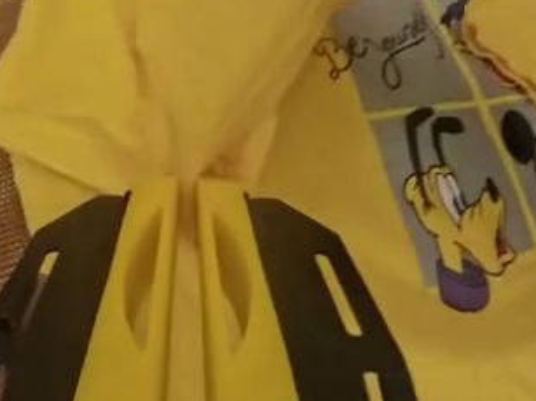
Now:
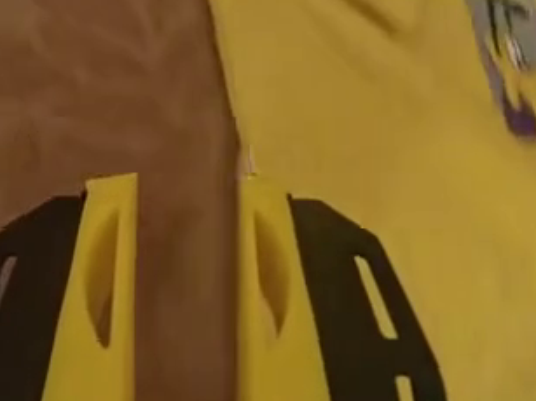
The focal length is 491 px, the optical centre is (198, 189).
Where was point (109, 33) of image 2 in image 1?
out of view
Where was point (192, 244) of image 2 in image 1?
out of view
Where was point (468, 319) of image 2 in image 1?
out of view
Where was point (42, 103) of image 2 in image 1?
out of view
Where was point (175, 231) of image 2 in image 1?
out of view
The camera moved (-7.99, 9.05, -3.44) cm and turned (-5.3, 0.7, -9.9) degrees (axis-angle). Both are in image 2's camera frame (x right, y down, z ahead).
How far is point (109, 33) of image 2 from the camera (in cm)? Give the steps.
Match in image 1: out of view, so can't triangulate
Depth by eye: about 23.0 cm
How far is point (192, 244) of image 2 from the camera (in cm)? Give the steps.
Match in image 1: out of view, so can't triangulate
Depth by eye: about 21.7 cm
